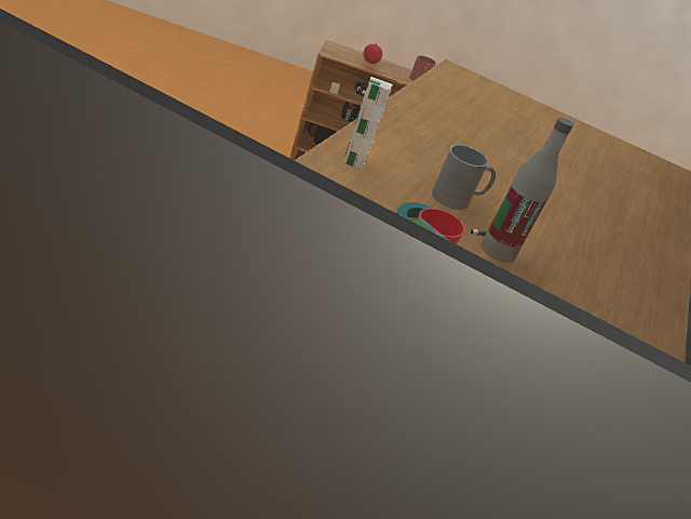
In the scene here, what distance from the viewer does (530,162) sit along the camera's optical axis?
1294 millimetres

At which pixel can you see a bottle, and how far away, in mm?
(526,198), 1306 mm

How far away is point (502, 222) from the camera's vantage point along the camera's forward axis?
1354mm

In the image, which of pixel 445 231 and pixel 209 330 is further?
pixel 445 231

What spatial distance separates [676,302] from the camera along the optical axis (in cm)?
146.6

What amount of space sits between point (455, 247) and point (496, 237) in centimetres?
87.4

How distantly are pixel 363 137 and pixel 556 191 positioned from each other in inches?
21.80

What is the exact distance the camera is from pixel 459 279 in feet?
1.702

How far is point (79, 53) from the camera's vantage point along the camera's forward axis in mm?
600

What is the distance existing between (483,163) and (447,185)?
94 mm

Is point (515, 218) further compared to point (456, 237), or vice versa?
point (515, 218)

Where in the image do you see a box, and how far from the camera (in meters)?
(367, 122), 1.466 meters

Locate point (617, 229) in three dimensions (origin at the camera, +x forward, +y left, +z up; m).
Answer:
(1.658, -0.651, 0.071)

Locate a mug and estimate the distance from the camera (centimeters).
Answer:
(461, 177), 146.3 centimeters

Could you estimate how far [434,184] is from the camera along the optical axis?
1.574 m

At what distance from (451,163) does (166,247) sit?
0.931 metres

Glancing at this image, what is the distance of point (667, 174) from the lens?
2.043 meters

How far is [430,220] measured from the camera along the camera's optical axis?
4.166 feet

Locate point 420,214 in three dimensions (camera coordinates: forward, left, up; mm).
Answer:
(1229, -133, 80)
